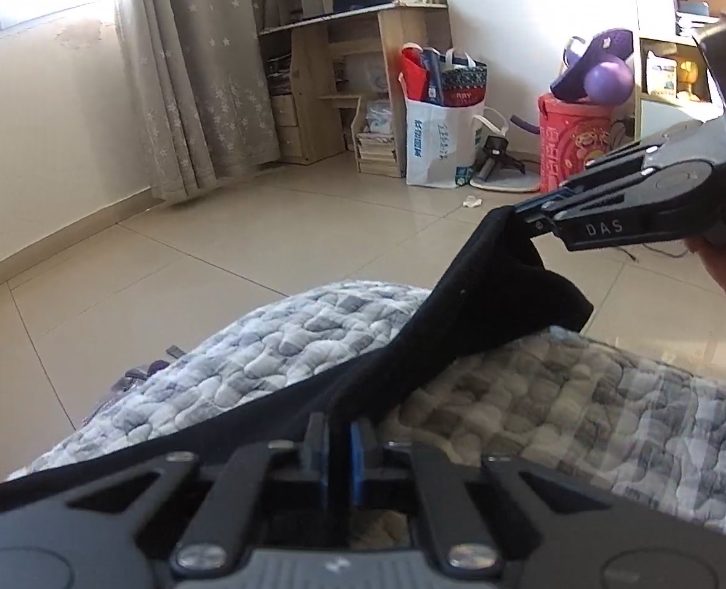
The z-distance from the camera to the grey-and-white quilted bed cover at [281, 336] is 0.9 ft.
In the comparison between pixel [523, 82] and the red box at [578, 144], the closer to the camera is the red box at [578, 144].
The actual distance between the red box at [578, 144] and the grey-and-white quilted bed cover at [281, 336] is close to 4.5 ft.
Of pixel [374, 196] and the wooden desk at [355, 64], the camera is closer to pixel [374, 196].
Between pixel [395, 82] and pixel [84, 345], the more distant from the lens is pixel [395, 82].
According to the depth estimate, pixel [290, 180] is 6.7 ft from the camera.
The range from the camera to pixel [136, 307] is 4.0 ft.
